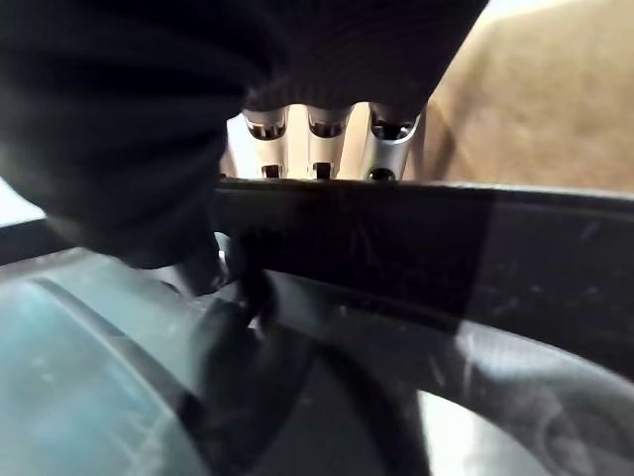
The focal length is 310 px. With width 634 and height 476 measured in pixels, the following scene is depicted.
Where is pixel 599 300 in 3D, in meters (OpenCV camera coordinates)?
(0.074, 0.012, 0.078)

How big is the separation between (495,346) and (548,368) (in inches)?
0.52

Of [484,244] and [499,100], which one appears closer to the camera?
[484,244]

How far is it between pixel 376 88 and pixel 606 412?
0.099m

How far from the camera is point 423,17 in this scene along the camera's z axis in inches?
2.34

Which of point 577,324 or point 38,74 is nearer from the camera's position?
point 38,74

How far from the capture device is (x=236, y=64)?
52 mm

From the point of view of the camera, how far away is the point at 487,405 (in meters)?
0.084

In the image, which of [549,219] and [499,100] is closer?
[549,219]

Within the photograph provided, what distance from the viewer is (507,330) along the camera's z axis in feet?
0.305

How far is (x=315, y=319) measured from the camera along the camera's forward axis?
0.119m

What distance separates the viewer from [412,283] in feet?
0.336

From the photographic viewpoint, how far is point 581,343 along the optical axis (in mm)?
84

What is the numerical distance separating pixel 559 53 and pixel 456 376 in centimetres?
14.9

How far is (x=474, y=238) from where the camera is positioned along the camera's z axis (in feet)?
0.283

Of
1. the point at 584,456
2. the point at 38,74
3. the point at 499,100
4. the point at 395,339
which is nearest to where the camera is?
the point at 38,74

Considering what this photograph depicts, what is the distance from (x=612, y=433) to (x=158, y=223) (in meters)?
0.118

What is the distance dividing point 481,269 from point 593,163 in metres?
0.107

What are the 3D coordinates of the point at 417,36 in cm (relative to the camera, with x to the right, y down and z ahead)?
(2.3, -4.4, 6.3)

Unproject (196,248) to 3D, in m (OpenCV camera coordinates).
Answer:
(-0.031, -0.001, 0.092)

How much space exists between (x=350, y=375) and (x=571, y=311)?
64 mm

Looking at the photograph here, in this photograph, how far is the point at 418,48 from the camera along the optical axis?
0.067 m

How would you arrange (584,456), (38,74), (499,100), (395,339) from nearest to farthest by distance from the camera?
(38,74) → (584,456) → (395,339) → (499,100)
